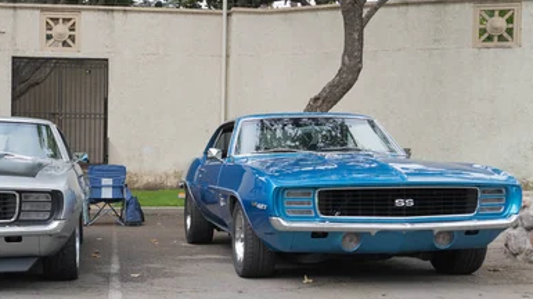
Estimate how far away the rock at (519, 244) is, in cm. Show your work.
Opposite edges: (518, 228), (518, 257)
Real size ~ 29.4 cm
Size in the image = 257 - 228 = 29 px
Focal length ~ 760 px
Depth = focal length * real size / size in the image = 760 * 29.4 / 29 = 770.5 cm
